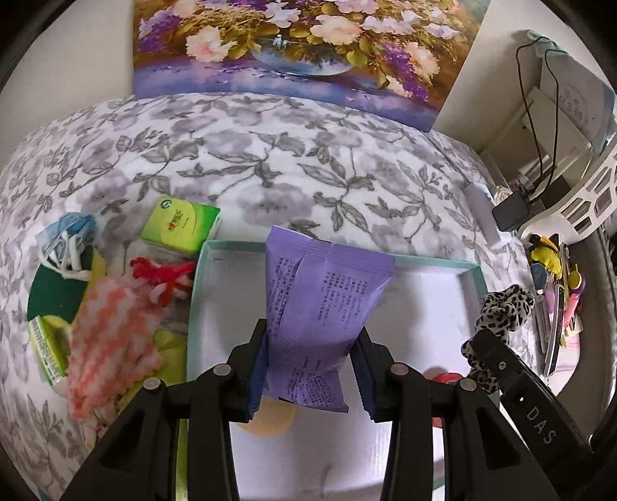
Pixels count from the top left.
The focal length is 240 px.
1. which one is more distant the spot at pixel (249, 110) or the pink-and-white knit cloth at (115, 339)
the spot at pixel (249, 110)
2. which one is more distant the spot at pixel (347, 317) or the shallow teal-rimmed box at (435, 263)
the shallow teal-rimmed box at (435, 263)
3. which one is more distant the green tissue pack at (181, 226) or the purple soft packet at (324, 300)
the green tissue pack
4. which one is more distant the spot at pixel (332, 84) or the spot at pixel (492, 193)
the spot at pixel (492, 193)
